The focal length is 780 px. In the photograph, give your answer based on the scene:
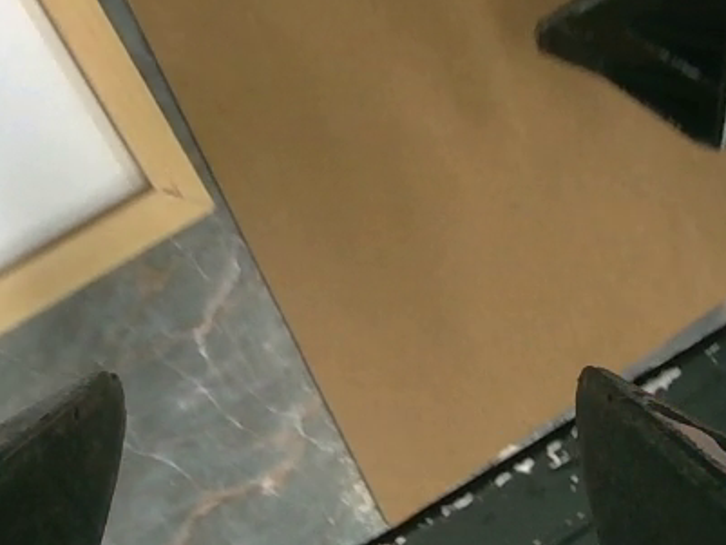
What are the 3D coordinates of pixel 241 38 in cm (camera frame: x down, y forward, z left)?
(-8.6, 29.0, 4.5)

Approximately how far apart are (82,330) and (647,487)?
0.704ft

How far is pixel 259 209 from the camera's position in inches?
11.60

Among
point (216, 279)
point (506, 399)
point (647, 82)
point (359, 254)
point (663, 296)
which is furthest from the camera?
point (663, 296)

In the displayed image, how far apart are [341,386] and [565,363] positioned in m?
0.108

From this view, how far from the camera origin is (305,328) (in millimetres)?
304

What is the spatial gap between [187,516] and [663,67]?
22.9 cm

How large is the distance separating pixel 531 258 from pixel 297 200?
109 mm

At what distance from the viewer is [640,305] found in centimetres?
36.7

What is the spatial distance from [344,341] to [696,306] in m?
0.183

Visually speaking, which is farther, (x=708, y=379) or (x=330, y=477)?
(x=708, y=379)

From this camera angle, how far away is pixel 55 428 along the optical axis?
114mm

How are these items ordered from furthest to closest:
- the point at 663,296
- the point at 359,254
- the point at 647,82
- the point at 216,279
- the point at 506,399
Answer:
the point at 663,296 > the point at 506,399 > the point at 359,254 > the point at 216,279 > the point at 647,82

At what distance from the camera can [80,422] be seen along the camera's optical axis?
4.87 inches

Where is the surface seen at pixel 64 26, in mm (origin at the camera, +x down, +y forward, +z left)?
(-81, 259, 99)

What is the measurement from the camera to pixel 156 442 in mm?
286

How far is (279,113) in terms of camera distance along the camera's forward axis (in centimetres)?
29.6

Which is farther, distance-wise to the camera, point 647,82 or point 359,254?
point 359,254

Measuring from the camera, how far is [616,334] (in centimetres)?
36.2

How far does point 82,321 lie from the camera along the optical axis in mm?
274

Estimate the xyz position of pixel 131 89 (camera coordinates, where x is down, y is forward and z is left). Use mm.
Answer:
(-62, 266, 79)

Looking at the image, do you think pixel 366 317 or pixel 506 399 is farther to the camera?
pixel 506 399

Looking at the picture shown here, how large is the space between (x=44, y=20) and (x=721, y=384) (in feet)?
1.127
